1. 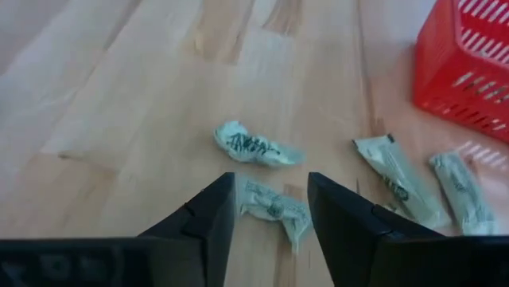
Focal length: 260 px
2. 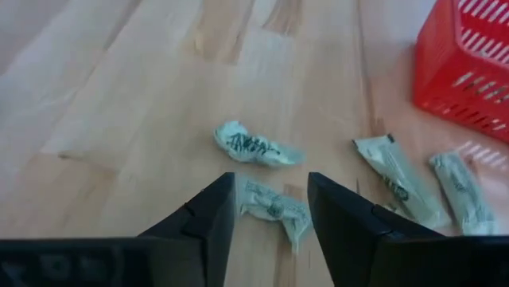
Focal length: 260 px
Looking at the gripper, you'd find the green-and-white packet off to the right in this shot.
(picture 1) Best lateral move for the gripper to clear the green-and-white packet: left.
